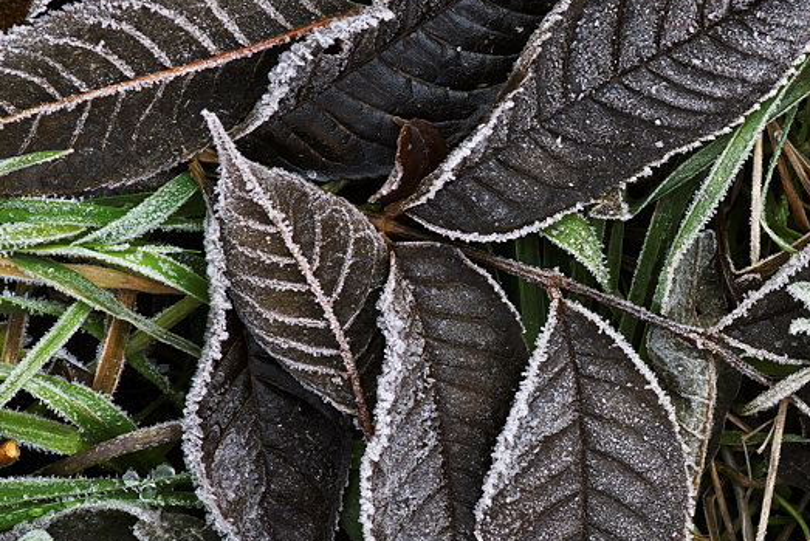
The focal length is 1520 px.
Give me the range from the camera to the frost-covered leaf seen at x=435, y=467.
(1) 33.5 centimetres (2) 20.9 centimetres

2

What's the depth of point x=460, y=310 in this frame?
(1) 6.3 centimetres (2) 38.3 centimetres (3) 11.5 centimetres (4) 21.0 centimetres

4

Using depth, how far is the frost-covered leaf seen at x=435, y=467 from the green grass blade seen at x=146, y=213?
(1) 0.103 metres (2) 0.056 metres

2

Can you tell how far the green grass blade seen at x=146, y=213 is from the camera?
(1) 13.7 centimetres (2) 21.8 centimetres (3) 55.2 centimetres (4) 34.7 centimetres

2

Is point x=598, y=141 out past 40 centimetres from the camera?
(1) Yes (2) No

2

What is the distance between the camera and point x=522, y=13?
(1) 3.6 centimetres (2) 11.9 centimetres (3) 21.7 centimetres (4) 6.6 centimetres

3

